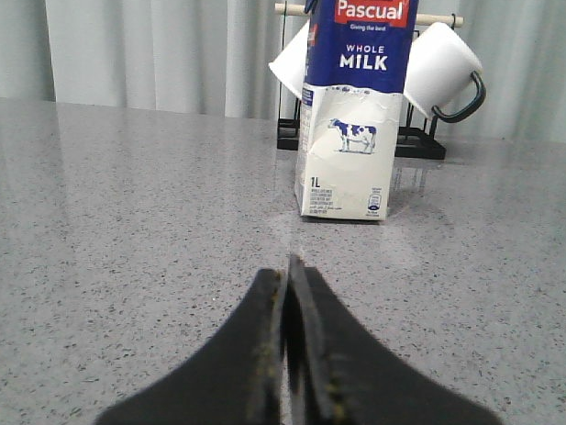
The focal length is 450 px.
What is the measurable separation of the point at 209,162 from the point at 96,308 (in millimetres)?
289

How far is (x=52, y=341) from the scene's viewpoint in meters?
0.233

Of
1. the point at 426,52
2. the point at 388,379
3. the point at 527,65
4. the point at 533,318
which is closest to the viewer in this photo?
the point at 388,379

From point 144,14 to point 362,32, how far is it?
0.506 meters

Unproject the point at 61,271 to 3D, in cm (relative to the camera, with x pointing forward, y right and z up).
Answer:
(29.2, -14.1, -3.7)

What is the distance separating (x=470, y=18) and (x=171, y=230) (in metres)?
0.607

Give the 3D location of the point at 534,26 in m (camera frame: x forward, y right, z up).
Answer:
(0.687, 0.389, 0.288)

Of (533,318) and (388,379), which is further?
(533,318)

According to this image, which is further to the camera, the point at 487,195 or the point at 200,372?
the point at 487,195

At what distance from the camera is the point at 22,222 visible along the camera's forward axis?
35.2 cm

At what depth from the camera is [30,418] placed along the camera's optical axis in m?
0.191

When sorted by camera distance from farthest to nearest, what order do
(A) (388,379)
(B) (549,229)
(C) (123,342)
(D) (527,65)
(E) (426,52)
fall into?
1. (D) (527,65)
2. (E) (426,52)
3. (B) (549,229)
4. (C) (123,342)
5. (A) (388,379)

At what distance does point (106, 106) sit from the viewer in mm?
762

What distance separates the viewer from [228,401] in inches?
2.44

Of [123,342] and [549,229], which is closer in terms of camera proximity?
[123,342]

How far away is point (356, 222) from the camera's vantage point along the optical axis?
0.392 metres

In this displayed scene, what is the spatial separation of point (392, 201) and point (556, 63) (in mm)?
499

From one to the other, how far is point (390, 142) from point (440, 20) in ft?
1.025

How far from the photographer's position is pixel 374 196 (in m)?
0.376

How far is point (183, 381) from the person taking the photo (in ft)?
0.220

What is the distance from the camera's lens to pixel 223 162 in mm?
528

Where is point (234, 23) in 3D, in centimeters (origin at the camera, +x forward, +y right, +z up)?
(70.2, -7.7, 29.8)

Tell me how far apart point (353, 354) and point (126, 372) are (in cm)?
17.2
